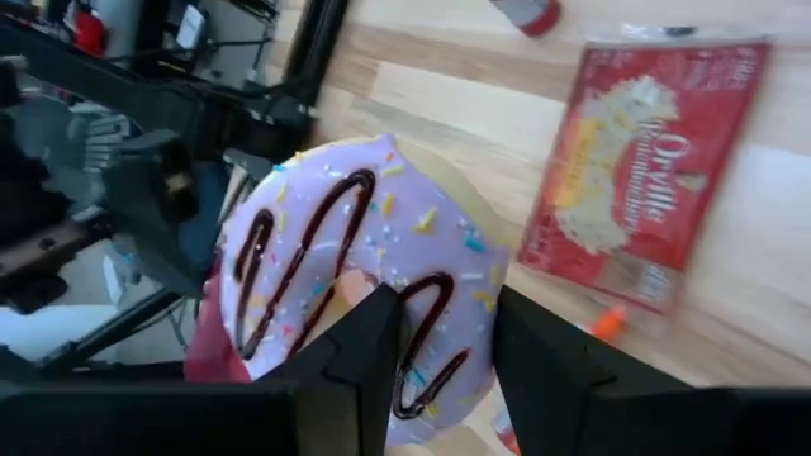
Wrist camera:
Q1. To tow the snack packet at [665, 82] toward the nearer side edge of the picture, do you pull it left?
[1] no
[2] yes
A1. 1

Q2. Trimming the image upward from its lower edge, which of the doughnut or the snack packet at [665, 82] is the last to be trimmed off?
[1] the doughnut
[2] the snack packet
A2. 2

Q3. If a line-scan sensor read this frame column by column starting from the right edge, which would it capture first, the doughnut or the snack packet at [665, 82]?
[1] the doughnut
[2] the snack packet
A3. 2

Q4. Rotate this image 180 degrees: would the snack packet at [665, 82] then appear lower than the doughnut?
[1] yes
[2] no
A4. 1

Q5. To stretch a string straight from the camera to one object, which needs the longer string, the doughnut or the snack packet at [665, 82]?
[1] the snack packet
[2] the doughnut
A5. 1

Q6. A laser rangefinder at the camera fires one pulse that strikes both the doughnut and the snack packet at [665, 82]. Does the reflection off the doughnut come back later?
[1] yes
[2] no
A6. 2

